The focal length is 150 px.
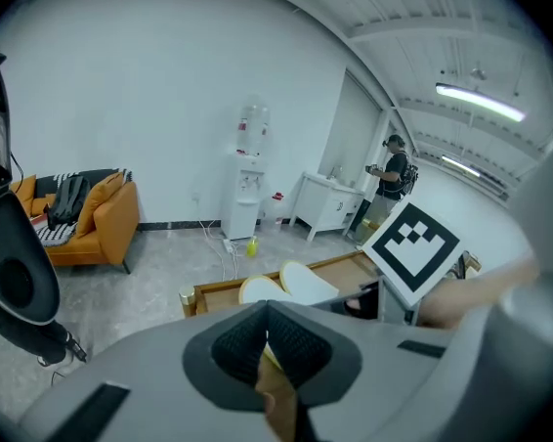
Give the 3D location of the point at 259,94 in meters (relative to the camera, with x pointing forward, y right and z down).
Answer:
(1.159, -0.137, -1.209)

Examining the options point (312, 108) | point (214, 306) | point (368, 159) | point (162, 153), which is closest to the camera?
point (214, 306)

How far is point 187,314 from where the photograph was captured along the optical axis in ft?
0.617

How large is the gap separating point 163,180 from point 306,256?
1.639 meters

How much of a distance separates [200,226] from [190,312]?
1.490 meters

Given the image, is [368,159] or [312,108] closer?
[312,108]

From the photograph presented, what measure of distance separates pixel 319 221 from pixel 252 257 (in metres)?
0.953

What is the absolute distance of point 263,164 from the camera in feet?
4.179

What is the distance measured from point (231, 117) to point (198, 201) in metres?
0.871

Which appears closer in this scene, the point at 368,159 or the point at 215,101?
the point at 215,101

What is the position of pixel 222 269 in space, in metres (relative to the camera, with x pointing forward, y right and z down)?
(1.108, -0.438, 0.395)

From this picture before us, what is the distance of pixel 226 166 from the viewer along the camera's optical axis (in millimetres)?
1354

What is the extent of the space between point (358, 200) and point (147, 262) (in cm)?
260.2

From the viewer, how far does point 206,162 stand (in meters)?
1.244

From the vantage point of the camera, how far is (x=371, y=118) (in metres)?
2.268

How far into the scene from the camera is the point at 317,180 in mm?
1761

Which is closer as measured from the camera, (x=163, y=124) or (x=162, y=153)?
(x=163, y=124)

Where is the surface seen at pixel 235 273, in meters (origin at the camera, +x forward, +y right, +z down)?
(1.117, -0.325, 0.425)

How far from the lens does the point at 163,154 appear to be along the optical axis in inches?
39.55

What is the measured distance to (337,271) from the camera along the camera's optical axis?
0.428 metres

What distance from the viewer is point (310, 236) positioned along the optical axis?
1.914 meters

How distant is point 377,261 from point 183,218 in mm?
1643

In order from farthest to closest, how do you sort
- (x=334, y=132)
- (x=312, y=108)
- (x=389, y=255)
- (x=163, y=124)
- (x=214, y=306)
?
(x=334, y=132)
(x=312, y=108)
(x=163, y=124)
(x=214, y=306)
(x=389, y=255)
